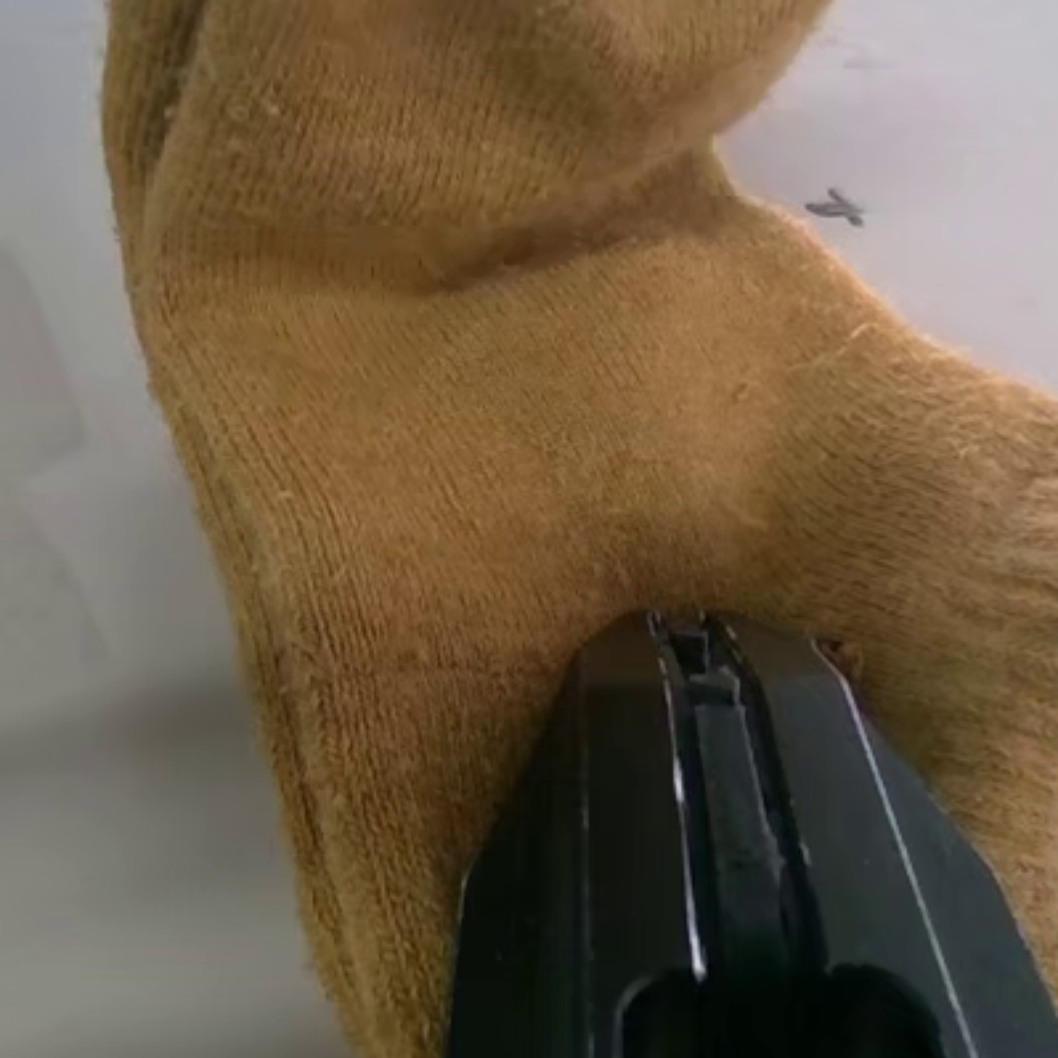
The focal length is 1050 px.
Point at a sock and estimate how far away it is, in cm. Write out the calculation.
Position in the image: (502, 383)
Edges: (205, 527), (976, 367)
Size in the image = sqrt((976 - 205)^2 + (527 - 367)^2) = 787 px
Real size: about 7.4 cm
Distance = focal length * real size / size in the image = 1050 * 7.4 / 787 = 9.9 cm
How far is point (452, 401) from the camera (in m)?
0.097
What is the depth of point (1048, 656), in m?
0.089
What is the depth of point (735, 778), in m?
0.068
